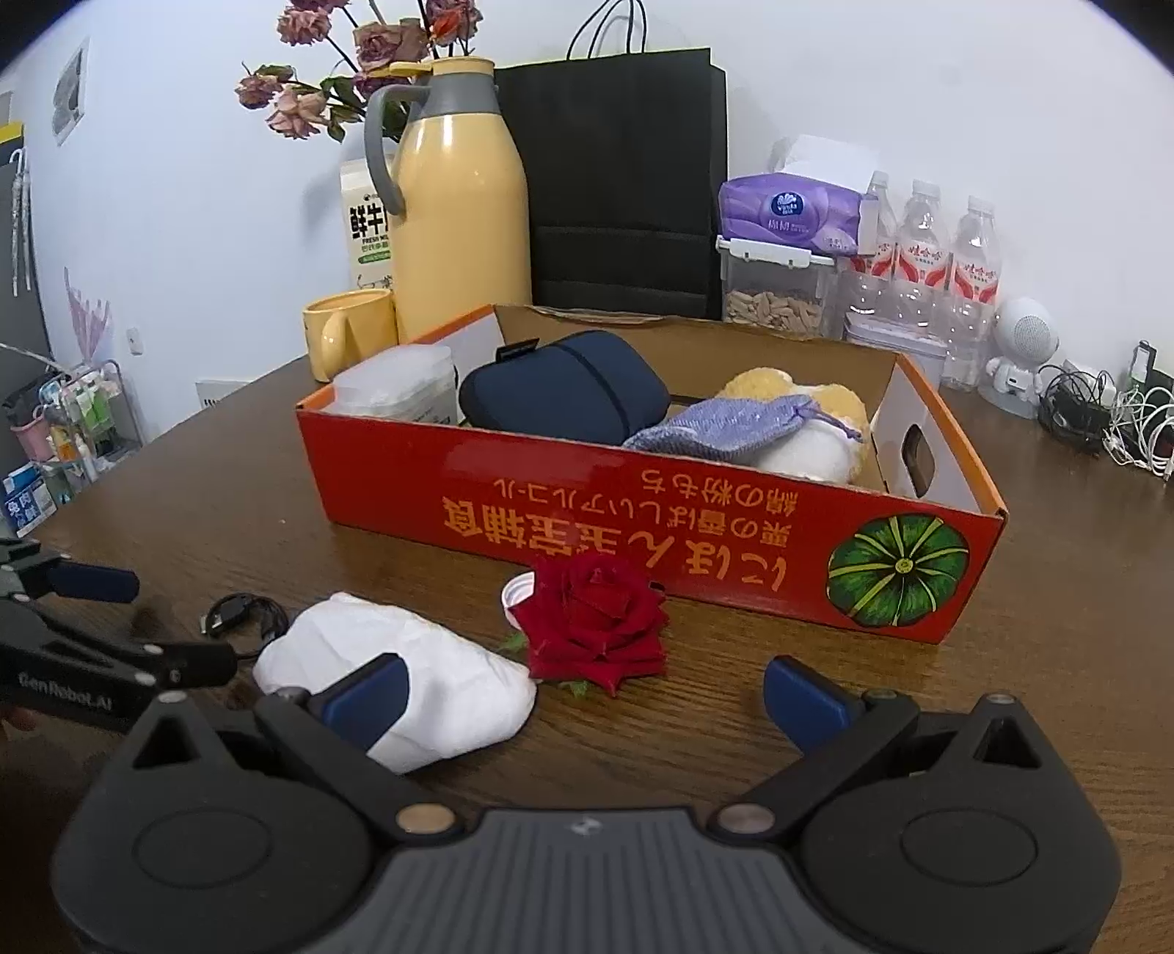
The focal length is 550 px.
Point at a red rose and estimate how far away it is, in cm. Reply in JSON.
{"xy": [593, 621], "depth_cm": 18.8}
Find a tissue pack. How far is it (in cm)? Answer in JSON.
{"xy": [772, 207], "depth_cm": 41.2}
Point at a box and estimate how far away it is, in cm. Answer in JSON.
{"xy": [727, 534], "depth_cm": 20.9}
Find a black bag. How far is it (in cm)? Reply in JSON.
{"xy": [621, 140], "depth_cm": 44.7}
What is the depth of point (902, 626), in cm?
20.7
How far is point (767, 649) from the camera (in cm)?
21.2
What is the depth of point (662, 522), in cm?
21.4
